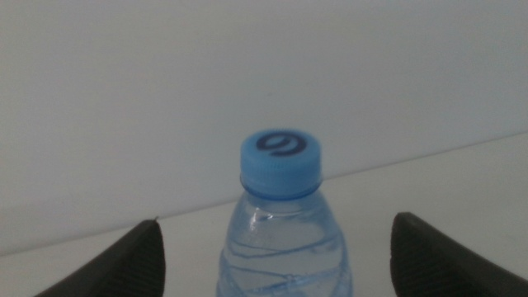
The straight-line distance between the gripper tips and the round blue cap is 27 centimeters.
